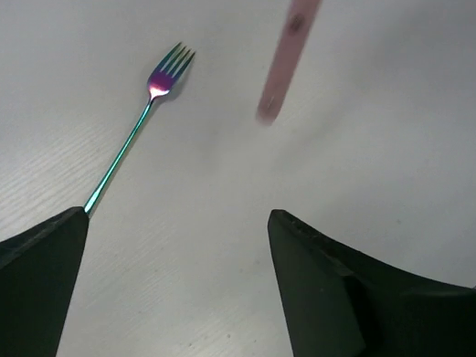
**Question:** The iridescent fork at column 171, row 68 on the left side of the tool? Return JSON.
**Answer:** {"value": true}

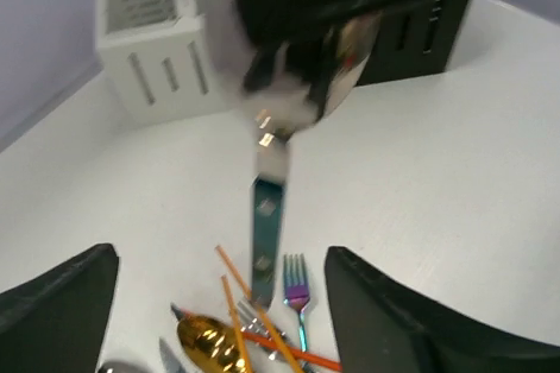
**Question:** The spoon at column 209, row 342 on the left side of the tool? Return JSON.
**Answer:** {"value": true}

